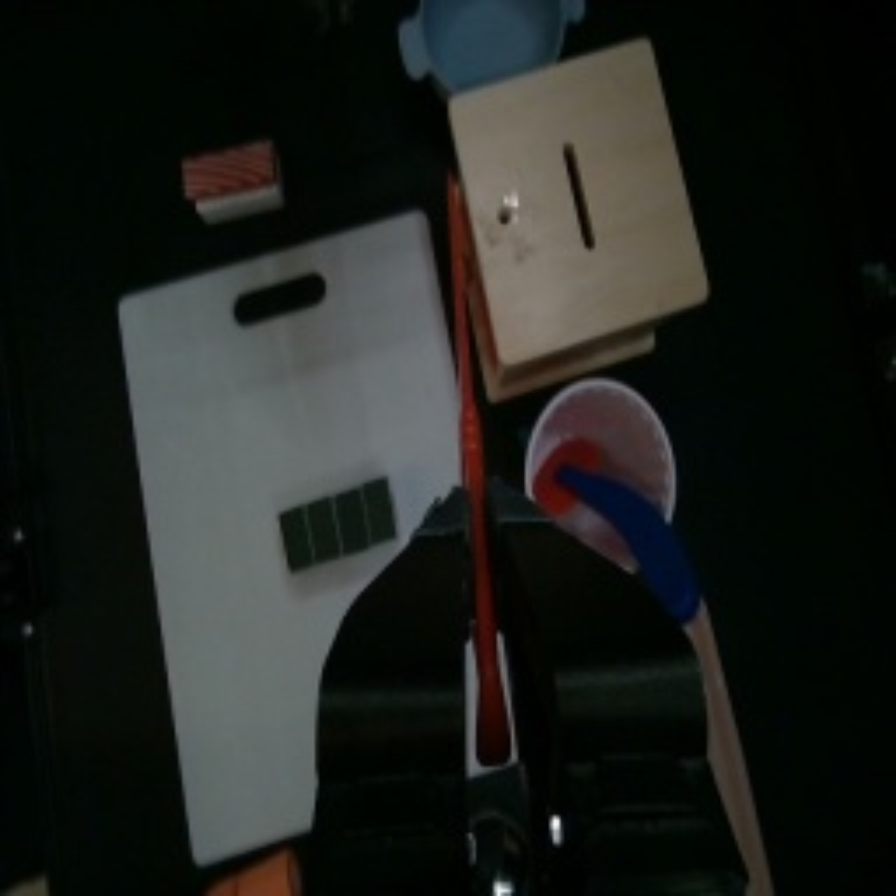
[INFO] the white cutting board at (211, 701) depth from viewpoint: 45.2 centimeters
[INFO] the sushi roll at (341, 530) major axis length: 9.4 centimeters
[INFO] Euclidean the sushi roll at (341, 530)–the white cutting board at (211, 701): 15.1 centimeters
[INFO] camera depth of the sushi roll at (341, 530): 45.8 centimeters
